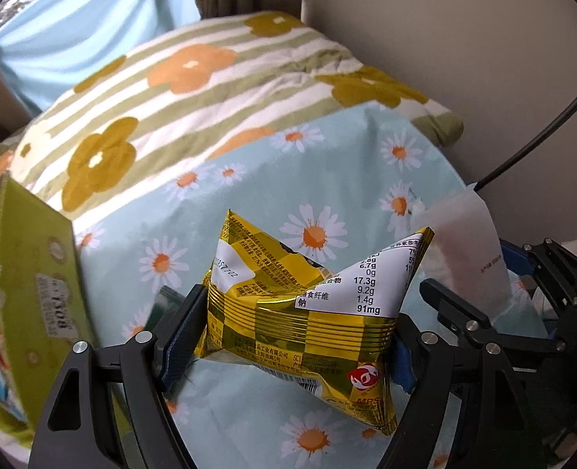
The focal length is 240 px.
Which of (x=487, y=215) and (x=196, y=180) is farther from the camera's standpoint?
(x=196, y=180)

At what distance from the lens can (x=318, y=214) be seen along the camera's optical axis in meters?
0.23

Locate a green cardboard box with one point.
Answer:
(39, 268)

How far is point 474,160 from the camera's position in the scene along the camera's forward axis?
53.2cm

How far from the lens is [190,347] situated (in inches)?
3.27

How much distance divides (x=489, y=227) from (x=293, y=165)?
195mm

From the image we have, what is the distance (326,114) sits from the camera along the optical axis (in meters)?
0.44

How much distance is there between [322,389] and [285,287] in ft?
0.15

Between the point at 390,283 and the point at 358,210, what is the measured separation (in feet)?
0.54

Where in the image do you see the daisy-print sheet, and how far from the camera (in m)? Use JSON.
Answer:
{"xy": [217, 220], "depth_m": 0.226}

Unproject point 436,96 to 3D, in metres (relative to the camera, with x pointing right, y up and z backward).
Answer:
(0.452, 0.415, -0.549)

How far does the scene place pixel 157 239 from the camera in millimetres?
216

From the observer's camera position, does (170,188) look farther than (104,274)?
Yes

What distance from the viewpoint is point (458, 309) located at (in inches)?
4.21

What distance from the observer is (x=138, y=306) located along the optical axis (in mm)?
191

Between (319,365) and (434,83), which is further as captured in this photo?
(434,83)

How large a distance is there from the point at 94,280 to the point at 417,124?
607 mm

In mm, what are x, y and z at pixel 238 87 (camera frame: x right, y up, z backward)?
(-133, 388, -549)

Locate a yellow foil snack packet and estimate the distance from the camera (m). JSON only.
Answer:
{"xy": [303, 300], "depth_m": 0.082}

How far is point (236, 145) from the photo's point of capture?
0.42m
